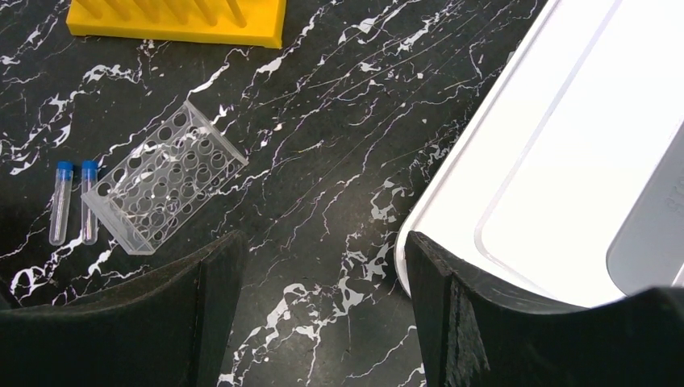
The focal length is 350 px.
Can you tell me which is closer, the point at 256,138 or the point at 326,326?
the point at 326,326

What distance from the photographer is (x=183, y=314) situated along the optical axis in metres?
0.088

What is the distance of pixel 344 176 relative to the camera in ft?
1.128

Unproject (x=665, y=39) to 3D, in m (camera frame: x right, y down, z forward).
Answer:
(0.175, -0.085, 0.187)

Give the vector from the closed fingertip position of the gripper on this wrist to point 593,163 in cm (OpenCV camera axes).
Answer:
(13.8, -3.5, 3.0)

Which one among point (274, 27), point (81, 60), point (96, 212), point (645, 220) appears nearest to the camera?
point (645, 220)

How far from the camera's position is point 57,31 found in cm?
38.8

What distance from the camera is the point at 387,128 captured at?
0.349 meters

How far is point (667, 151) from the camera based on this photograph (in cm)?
17.7

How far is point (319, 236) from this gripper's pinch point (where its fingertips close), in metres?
0.188

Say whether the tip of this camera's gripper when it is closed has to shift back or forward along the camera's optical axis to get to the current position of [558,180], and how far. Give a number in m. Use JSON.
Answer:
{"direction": "forward", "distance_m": 0.030}

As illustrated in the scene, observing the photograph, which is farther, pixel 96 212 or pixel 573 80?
pixel 96 212

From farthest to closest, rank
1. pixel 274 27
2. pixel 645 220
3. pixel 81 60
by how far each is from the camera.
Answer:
pixel 81 60 → pixel 274 27 → pixel 645 220

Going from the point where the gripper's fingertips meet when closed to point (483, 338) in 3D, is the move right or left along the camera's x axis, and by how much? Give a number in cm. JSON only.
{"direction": "right", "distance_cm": 3.6}

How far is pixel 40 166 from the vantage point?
36.4cm

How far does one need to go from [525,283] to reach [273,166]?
24.9 cm

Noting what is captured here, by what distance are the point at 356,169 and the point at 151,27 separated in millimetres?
266

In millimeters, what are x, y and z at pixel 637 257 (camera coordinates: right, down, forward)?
(146, 30, 171)

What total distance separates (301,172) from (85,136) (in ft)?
0.773

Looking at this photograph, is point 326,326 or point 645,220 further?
point 326,326

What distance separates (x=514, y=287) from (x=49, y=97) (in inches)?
18.93

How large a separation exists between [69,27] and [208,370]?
44.0 centimetres

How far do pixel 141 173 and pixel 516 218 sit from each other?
13.58 inches

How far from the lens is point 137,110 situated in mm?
368

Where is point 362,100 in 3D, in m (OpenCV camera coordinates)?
(0.020, -0.098, 0.356)

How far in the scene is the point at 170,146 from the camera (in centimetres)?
35.8

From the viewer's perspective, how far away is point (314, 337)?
32.1cm
